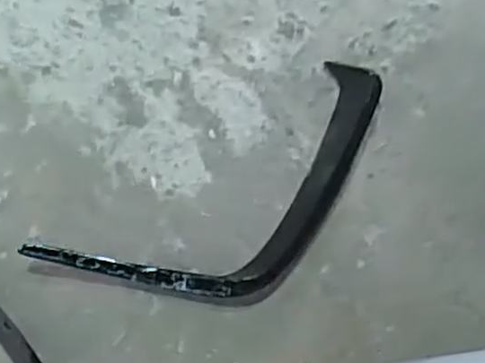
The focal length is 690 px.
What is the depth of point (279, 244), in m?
0.640
